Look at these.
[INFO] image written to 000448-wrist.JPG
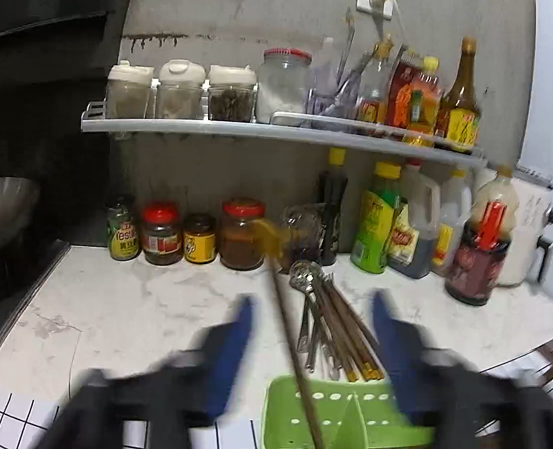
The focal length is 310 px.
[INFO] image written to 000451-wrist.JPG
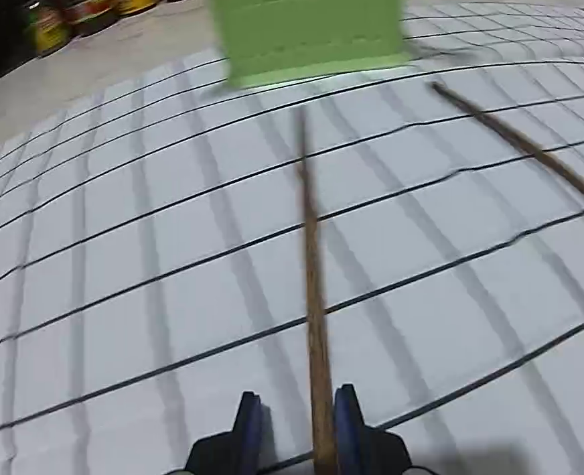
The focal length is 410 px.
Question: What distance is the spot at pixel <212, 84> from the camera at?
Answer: roughly 303 millimetres

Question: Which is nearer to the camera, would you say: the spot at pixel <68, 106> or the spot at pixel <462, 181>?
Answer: the spot at pixel <462, 181>

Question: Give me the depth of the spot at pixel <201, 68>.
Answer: roughly 335 millimetres

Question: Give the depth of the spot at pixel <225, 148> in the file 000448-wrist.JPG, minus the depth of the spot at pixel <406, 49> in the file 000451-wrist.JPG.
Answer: 315 millimetres

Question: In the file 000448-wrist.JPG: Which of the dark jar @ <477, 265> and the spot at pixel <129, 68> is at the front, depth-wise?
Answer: the spot at pixel <129, 68>

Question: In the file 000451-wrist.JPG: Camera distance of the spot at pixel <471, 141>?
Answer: roughly 209 millimetres

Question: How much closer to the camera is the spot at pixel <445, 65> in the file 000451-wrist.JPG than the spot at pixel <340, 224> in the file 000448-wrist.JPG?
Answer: 403 millimetres

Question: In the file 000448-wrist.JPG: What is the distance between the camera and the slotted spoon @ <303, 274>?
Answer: roughly 575 millimetres

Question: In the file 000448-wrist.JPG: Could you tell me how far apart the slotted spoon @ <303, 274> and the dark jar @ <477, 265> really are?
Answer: roughly 349 millimetres

